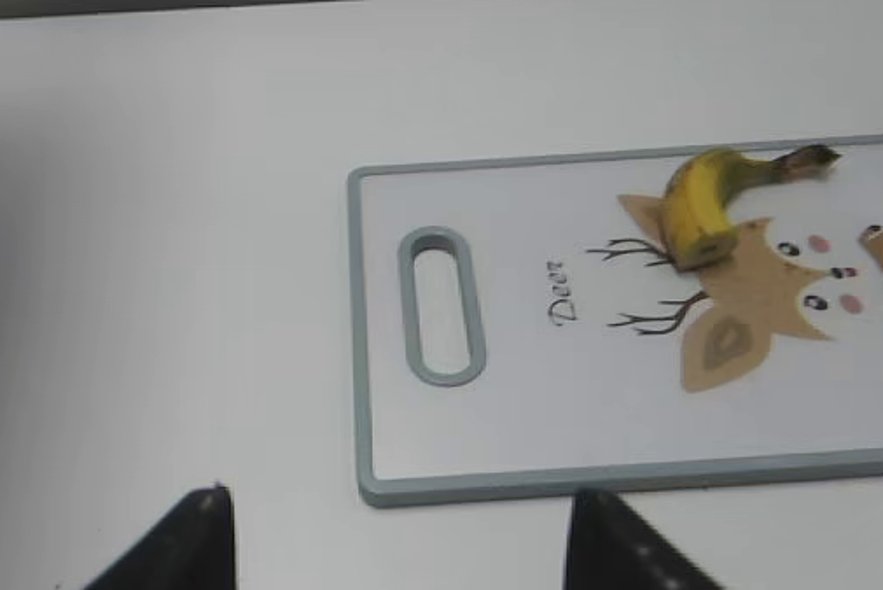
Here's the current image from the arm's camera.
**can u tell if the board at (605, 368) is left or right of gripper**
Right!

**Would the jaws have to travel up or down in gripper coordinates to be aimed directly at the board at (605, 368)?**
It's down in the gripper's frame.

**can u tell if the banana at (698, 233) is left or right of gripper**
Right!

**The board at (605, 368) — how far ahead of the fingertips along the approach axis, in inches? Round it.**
12 in along the approach axis.

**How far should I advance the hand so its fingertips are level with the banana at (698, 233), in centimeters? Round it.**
33 cm more.

